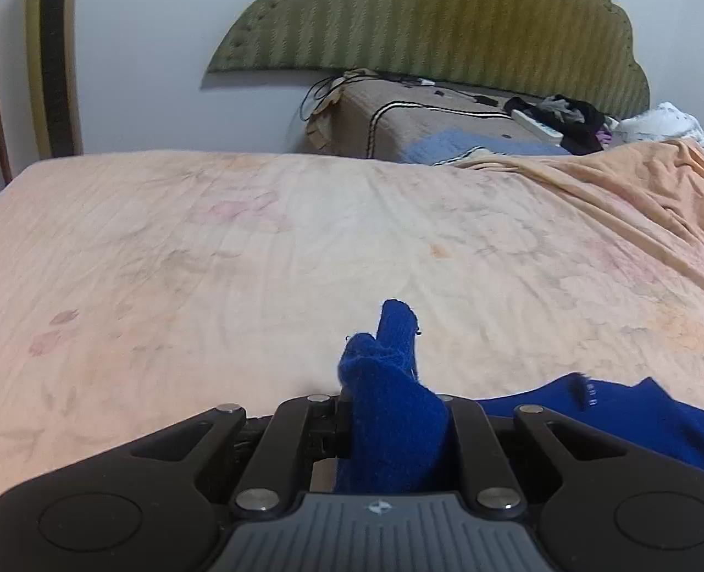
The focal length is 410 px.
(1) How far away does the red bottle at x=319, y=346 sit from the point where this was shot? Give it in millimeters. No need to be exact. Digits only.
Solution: No red bottle visible.
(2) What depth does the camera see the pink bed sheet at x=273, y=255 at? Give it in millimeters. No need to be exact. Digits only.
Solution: 361
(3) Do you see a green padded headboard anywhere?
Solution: Yep.
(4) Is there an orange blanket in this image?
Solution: Yep.
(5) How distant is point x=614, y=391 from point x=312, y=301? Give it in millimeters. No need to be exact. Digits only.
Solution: 258
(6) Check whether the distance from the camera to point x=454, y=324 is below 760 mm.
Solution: Yep.
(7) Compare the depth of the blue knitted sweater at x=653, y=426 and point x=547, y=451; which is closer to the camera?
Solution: point x=547, y=451
